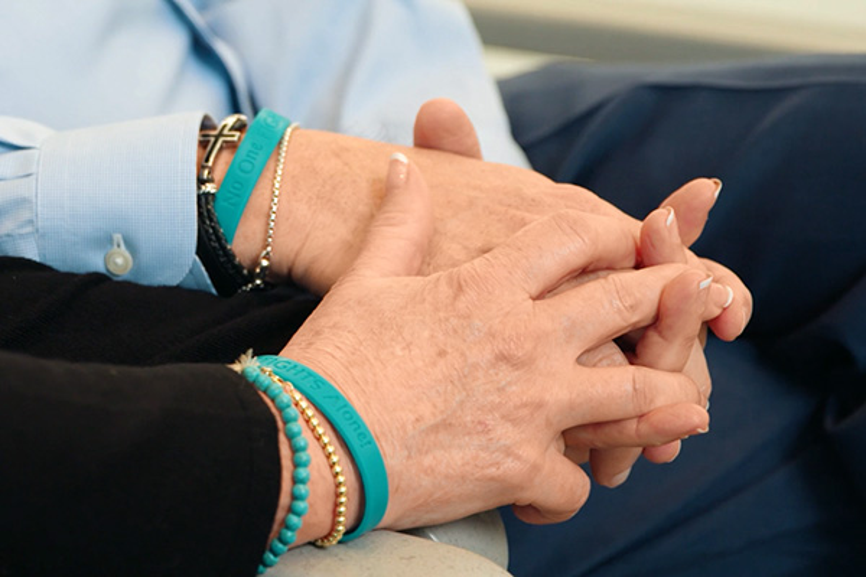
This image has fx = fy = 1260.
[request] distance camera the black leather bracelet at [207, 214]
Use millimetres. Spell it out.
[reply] four hundred sixty-three millimetres
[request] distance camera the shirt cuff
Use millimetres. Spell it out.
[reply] four hundred fifty-eight millimetres
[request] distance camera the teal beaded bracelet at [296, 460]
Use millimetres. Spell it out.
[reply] three hundred sixty-five millimetres
